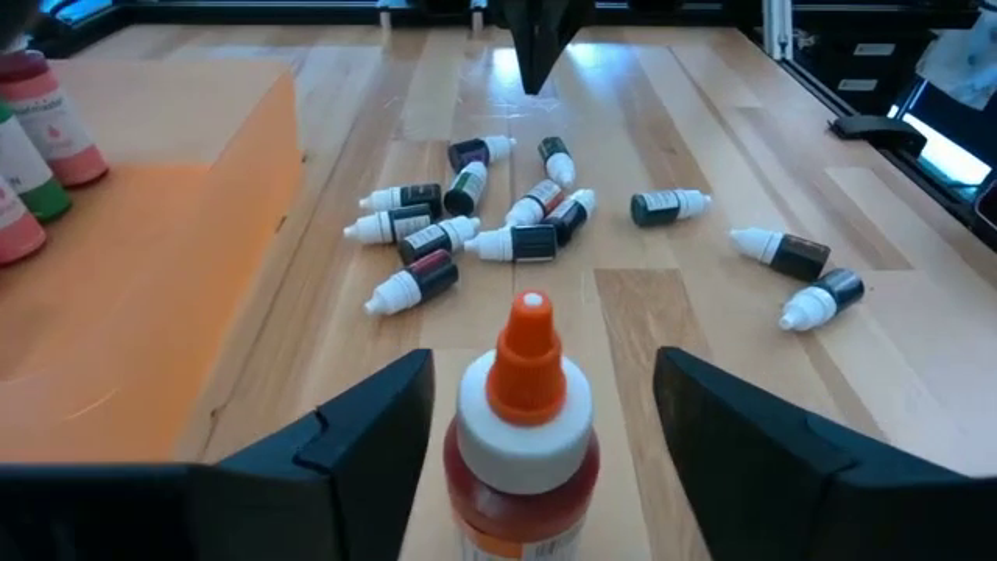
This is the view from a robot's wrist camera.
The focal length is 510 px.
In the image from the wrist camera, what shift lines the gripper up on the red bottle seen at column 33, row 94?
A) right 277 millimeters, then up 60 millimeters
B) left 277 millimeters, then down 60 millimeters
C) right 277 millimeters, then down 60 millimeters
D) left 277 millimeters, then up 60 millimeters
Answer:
D) left 277 millimeters, then up 60 millimeters
